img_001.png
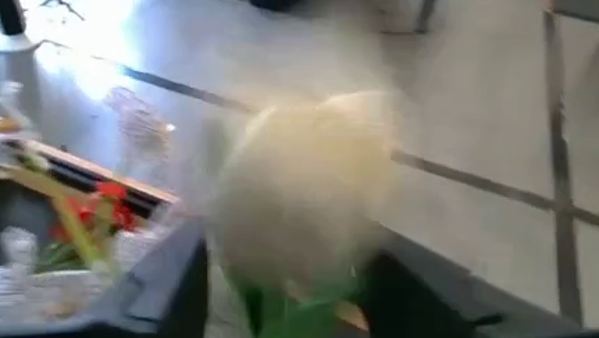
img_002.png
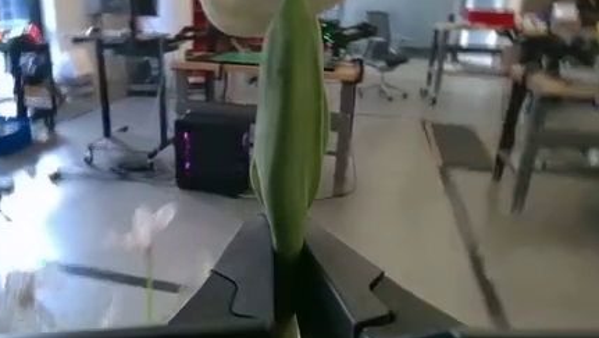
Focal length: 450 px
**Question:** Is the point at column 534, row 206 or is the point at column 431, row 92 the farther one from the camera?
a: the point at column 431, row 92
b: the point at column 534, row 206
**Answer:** a

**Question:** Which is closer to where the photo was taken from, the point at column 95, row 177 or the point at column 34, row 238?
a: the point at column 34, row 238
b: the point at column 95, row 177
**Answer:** a

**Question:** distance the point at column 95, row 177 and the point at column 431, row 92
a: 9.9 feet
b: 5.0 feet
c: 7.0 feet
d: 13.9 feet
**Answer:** d

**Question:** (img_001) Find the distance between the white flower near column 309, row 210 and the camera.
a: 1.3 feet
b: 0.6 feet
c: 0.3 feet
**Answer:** c

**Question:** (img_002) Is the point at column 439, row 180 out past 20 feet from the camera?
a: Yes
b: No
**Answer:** b

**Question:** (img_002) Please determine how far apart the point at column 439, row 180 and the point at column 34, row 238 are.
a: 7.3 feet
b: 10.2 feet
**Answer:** b

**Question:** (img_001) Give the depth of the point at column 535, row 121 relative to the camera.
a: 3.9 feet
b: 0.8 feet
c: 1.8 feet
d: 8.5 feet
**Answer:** d

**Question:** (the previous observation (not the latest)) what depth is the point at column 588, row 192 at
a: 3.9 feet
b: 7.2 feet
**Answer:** b

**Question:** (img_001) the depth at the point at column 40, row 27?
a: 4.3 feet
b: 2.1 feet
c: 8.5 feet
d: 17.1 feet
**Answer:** c

